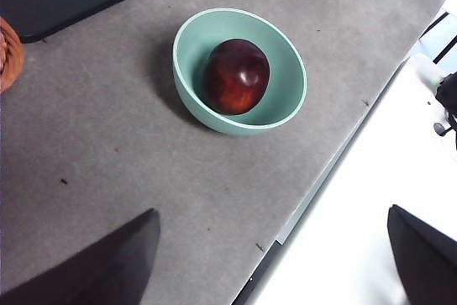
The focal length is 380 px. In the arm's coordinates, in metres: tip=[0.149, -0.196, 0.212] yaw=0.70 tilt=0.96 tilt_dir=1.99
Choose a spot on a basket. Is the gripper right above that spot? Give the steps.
Basket: pixel (12, 51)
Spot straight below the gripper: (176, 297)
Error right in the image ≈ -0.132 m
Error up in the image ≈ 0.127 m
Image right, in the arm's axes = (cos(yaw), sin(yaw)) = (cos(0.70), sin(0.70)) = (0.765, 0.644)
Image up, in the arm's axes = (-sin(yaw), cos(yaw)) = (-0.644, 0.765)
Move = error right × image right + error up × image up = -0.132 × (0.765, 0.644) + 0.127 × (-0.644, 0.765) = (-0.183, 0.012) m
Target = tip + move = (0.149, -0.196) + (-0.183, 0.012) = (-0.034, -0.184) m
Length of the move = √((-0.183)² + 0.012²) = 0.183 m
Lined up (within 0.02 m)? 0.183 ≥ 0.02, so no
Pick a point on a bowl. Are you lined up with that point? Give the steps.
Bowl: pixel (213, 26)
Spot straight below the gripper: (176, 297)
Error right in the image ≈ -0.004 m
Error up in the image ≈ 0.228 m
Image right, in the arm's axes = (cos(yaw), sin(yaw)) = (cos(0.70), sin(0.70)) = (0.765, 0.644)
Image up, in the arm's axes = (-sin(yaw), cos(yaw)) = (-0.644, 0.765)
Move = error right × image right + error up × image up = -0.004 × (0.765, 0.644) + 0.228 × (-0.644, 0.765) = (-0.150, 0.172) m
Target = tip + move = (0.149, -0.196) + (-0.150, 0.172) = (-0.001, -0.024) m
Length of the move = √((-0.150)² + 0.172²) = 0.228 m
Lined up (within 0.02 m)? 0.228 ≥ 0.02, so no
